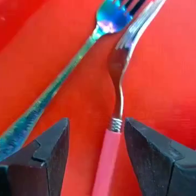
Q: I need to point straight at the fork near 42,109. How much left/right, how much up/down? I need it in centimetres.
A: Left: 4.0 centimetres, up: 0.4 centimetres.
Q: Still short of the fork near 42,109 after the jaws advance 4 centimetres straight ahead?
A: No.
